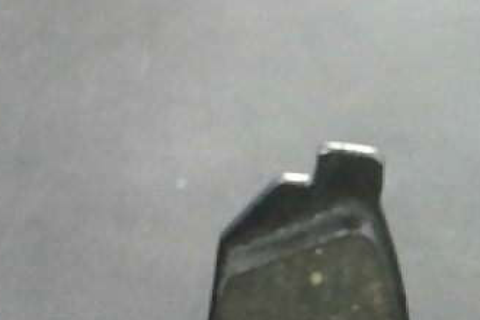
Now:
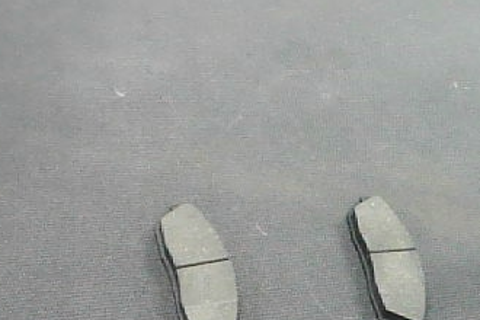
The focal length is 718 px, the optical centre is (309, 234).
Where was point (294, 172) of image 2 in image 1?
hidden
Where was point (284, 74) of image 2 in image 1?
hidden
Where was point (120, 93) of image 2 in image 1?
[180, 184]
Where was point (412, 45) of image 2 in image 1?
[477, 130]
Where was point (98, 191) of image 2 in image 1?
[155, 282]
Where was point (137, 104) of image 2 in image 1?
[197, 193]
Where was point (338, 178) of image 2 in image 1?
[403, 267]
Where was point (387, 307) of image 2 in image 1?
out of view
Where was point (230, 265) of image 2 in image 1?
out of view
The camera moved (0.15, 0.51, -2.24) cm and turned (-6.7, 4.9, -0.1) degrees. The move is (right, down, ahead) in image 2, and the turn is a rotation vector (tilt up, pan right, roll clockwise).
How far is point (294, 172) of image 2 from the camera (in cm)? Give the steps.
Match in image 1: hidden, so can't triangulate
Depth: about 50.3 cm
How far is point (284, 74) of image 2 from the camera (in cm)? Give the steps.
Match in image 1: hidden, so can't triangulate
Depth: about 57.8 cm
